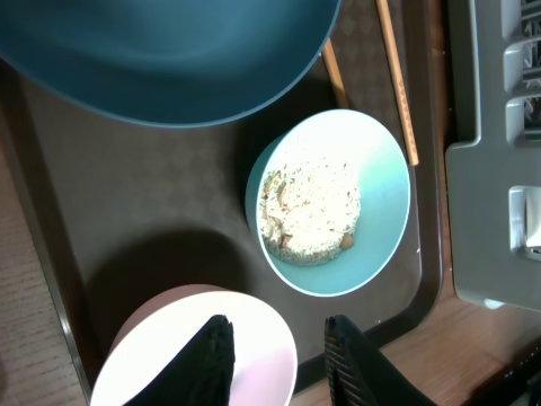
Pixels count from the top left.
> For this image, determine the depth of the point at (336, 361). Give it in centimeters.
Its depth is about 8.5 centimeters.
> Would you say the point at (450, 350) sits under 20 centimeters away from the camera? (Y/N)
N
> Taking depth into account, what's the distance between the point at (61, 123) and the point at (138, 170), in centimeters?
4.7 centimeters or so.
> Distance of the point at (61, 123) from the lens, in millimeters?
Estimated at 199 millimeters.
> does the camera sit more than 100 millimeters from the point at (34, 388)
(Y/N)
Y
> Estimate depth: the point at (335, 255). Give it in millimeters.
Somewhere near 274 millimeters.
